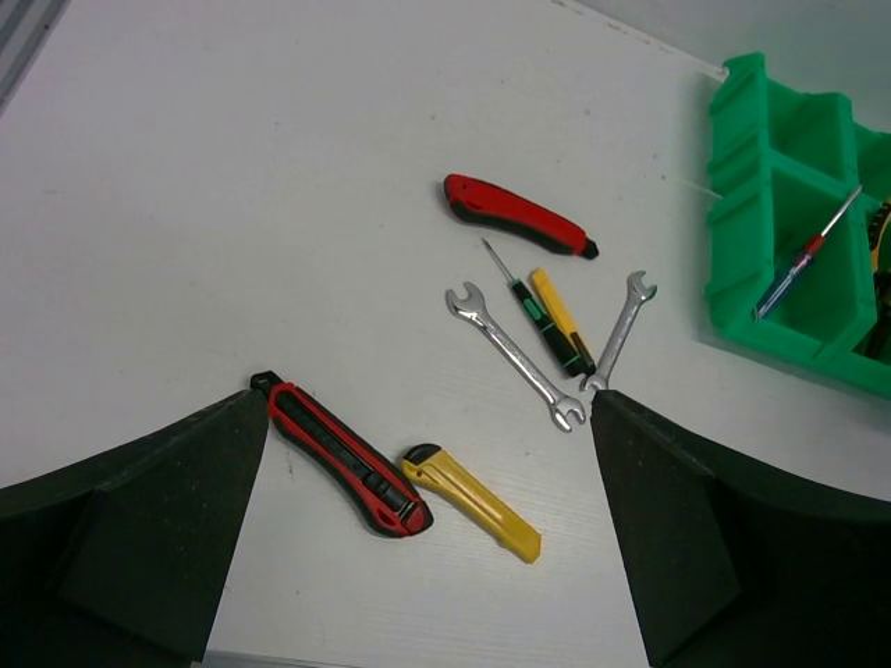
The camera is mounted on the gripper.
**Question:** How far off is the yellow knife at [471, 503] from the hand's fingertips?
Options: 5.2 in | 10.4 in
**Answer:** 10.4 in

**Question:** What is the remaining forward travel for the fingers to reach the red-black knife at [348, 459]?
Options: 5.4 in | 1.5 in | 3.5 in | 2.3 in
**Answer:** 3.5 in

**Question:** How much more must the gripper move forward for its fingers to be level with the red knife at [515, 216]?
Options: 11.8 in | 23.8 in | 5.9 in
**Answer:** 11.8 in

**Question:** To center the gripper on the red-black knife at [348, 459], go left or right?
Options: right | left
**Answer:** left

**Question:** Is the red knife at [515, 216] to your left, gripper-wise?
Options: Yes | No
**Answer:** No

